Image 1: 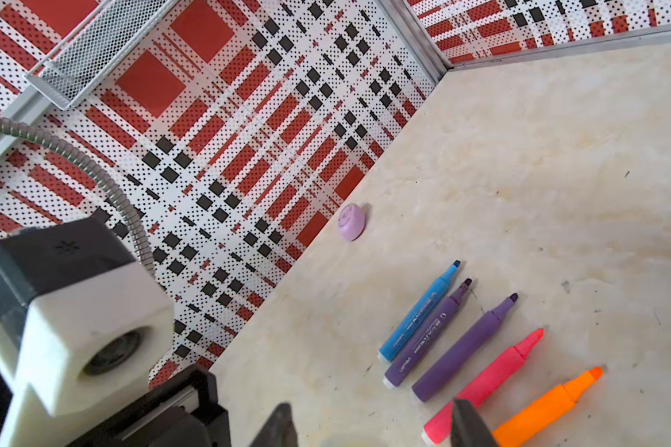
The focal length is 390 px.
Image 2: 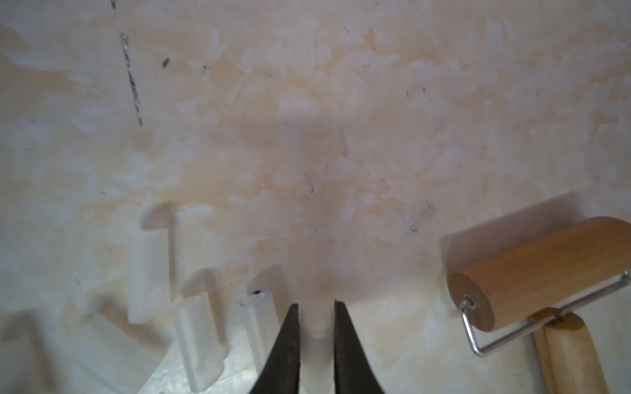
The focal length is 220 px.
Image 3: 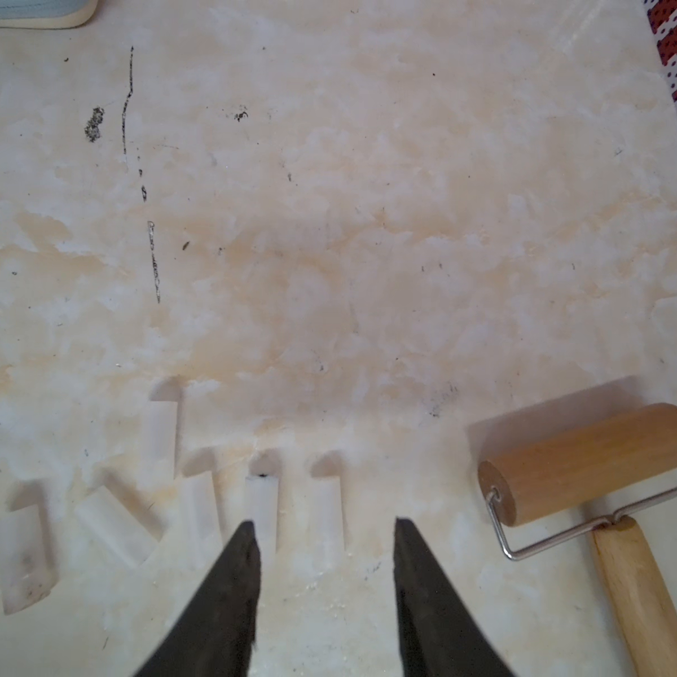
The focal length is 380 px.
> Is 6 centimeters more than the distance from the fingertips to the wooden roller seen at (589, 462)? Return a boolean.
False
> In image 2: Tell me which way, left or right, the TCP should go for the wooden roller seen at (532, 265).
right
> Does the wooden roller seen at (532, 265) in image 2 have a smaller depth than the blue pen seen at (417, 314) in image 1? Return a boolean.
True
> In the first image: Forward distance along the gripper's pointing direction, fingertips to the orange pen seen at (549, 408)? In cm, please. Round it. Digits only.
12
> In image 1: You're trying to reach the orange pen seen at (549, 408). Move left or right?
right
